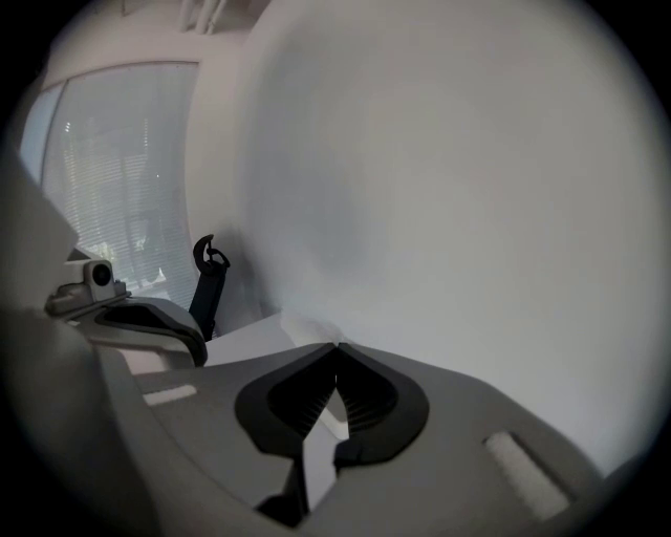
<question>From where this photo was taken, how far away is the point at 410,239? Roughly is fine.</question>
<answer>Approx. 20 cm</answer>
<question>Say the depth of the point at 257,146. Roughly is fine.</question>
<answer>Approx. 45 cm</answer>
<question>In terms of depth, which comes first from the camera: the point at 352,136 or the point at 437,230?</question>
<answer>The point at 437,230</answer>
